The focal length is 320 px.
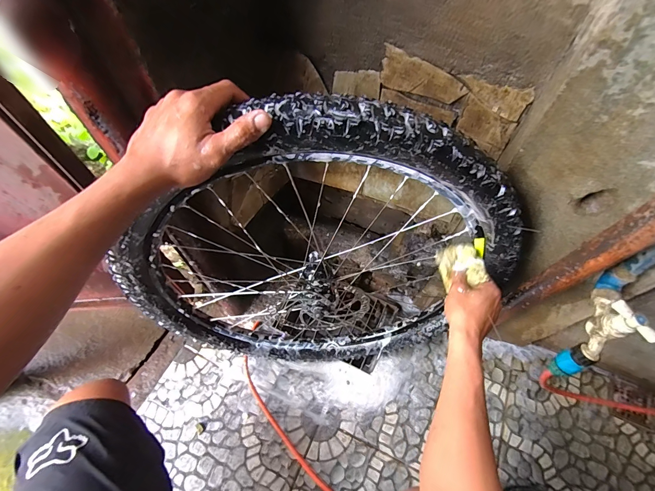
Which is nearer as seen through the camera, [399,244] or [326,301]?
[326,301]

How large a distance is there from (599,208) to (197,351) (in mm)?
871

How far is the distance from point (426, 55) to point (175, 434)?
2.939 ft

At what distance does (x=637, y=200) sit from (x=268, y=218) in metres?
0.668

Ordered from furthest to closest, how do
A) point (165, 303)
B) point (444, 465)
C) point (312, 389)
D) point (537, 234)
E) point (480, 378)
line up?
point (312, 389) > point (165, 303) > point (537, 234) > point (480, 378) > point (444, 465)

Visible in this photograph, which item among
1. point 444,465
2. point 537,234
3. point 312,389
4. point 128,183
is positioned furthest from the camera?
point 312,389

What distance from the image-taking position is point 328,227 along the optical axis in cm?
84.1

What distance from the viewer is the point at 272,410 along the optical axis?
29.80 inches

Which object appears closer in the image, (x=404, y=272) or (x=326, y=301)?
(x=326, y=301)

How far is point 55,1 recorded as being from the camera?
0.266 m

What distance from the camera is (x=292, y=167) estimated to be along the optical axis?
712 mm

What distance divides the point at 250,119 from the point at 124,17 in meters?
0.160

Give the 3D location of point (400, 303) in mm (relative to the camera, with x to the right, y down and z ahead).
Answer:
(211, 166, 907)

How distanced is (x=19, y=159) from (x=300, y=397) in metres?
0.698

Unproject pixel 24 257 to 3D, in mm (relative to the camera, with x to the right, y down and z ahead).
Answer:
(-224, 9, 233)

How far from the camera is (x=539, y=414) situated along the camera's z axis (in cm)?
76.9

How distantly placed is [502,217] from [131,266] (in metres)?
0.539

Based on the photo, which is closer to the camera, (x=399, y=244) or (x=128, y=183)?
(x=128, y=183)

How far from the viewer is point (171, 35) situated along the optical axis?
14.03 inches

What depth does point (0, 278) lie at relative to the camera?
223mm

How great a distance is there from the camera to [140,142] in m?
0.302

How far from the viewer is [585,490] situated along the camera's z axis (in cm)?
68.6

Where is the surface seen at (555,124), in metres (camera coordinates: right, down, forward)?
(0.265, -0.141, 0.367)
